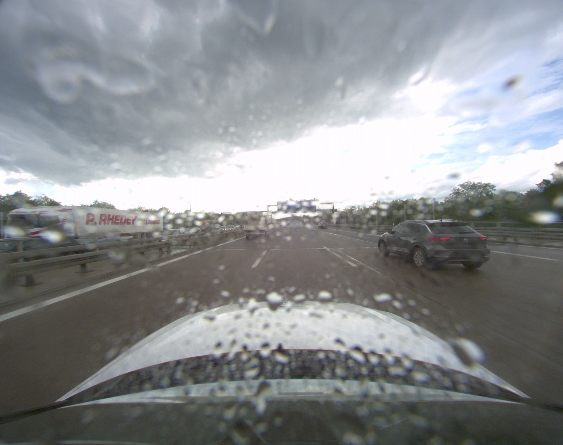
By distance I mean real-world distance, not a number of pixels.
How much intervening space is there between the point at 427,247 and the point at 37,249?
10521 millimetres

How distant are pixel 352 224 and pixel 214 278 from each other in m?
48.3

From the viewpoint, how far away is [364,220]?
1867 inches

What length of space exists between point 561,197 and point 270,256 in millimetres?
55896

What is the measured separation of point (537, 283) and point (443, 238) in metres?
2.00

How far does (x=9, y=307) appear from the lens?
3.93 m

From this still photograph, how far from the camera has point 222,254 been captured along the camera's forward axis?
1045 centimetres

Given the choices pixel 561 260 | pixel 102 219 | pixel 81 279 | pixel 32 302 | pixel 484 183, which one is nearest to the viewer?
pixel 32 302

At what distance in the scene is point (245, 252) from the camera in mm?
10652

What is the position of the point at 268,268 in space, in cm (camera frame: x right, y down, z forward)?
(-54, 152, 688)

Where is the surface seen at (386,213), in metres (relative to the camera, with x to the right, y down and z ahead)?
(17.70, -1.30, 36.90)

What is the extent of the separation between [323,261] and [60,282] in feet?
24.6

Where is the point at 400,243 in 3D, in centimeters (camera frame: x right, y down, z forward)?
(420, 79, 770)

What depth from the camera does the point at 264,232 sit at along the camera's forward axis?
19005mm

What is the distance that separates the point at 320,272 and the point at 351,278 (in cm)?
90

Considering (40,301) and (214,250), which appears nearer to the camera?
(40,301)

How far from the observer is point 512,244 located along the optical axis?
41.8 ft

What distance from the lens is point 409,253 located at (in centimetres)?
712

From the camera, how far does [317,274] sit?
19.6 feet

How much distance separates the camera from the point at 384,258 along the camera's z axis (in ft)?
27.7

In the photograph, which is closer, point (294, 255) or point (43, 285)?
point (43, 285)

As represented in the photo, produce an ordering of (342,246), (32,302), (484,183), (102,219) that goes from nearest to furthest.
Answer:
1. (32,302)
2. (342,246)
3. (102,219)
4. (484,183)

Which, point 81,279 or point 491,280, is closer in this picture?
point 491,280
